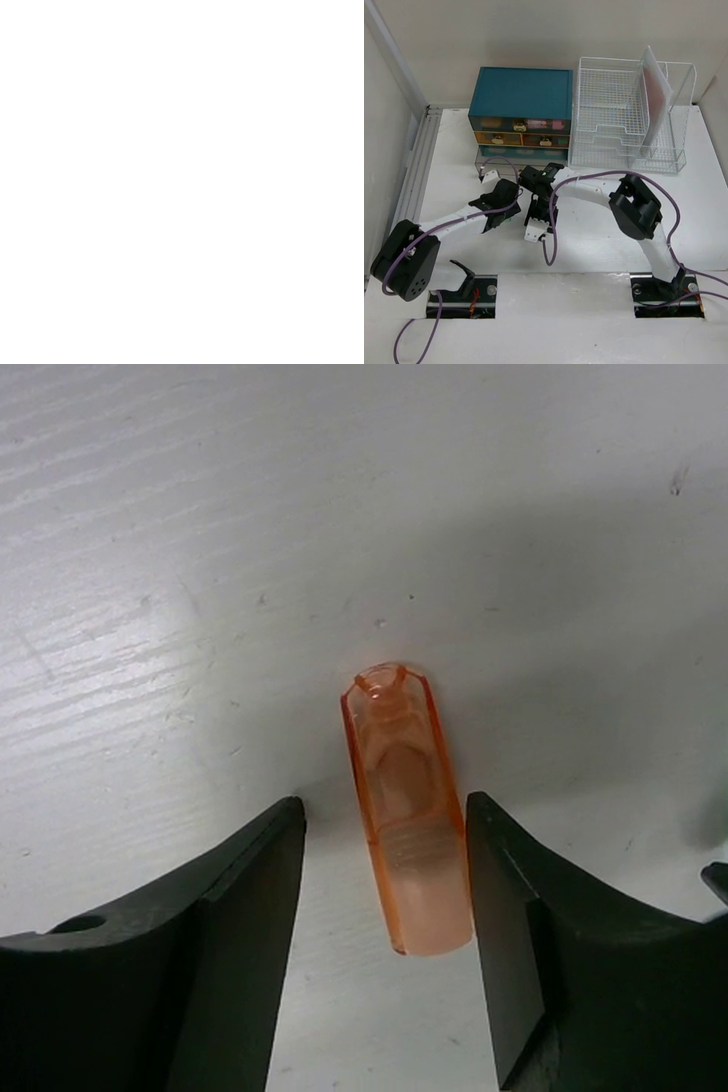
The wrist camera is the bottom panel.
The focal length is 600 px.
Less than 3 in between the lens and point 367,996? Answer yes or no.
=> No
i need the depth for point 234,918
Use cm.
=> 9.1
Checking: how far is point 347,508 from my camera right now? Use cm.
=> 12.1
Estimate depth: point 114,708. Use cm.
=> 13.5
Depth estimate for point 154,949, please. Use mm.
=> 64
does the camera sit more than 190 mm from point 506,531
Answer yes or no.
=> No
